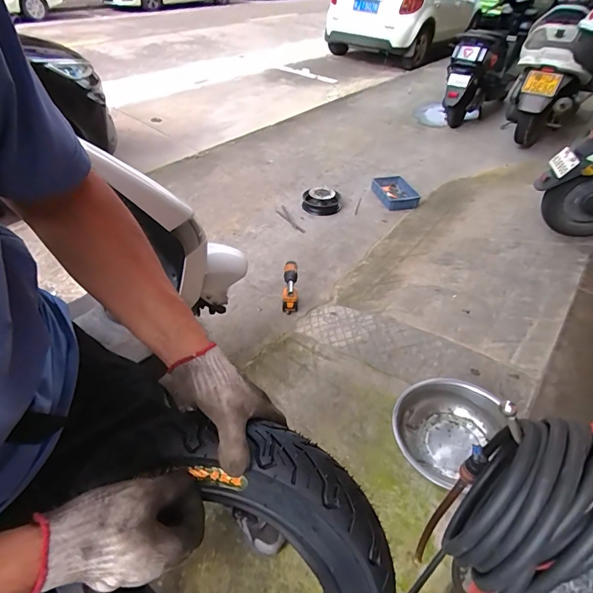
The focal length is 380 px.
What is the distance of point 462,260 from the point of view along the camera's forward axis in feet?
7.123

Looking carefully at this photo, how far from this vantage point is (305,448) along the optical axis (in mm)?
407

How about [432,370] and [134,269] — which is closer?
[134,269]

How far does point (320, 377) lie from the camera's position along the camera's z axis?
1535mm

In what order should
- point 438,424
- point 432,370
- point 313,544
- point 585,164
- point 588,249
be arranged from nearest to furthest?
point 313,544 < point 438,424 < point 432,370 < point 585,164 < point 588,249

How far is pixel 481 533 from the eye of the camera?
35.4 centimetres

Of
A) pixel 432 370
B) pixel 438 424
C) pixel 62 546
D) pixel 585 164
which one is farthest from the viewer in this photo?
pixel 585 164

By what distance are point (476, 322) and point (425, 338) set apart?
29.0 cm

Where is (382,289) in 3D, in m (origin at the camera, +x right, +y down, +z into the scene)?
(0.463, -0.040, 2.047)

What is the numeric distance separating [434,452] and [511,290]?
0.984 meters

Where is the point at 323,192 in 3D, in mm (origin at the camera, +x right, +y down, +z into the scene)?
(206, -792, 2851)

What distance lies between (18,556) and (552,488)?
0.415 m

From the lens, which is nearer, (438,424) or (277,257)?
(438,424)

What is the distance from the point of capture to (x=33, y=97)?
10.28 inches

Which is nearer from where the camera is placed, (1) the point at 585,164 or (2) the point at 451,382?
(2) the point at 451,382

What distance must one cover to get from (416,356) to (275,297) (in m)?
0.827

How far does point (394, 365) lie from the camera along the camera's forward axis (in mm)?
1531

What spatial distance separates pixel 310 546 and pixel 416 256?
2101 millimetres

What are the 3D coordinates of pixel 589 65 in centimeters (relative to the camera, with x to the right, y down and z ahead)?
(135.7, -107.1, 175.3)

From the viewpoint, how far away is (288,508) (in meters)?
0.374

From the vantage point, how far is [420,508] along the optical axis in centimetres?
110.7

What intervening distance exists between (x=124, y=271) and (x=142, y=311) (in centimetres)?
4.5

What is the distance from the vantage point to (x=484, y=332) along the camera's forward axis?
1663 millimetres
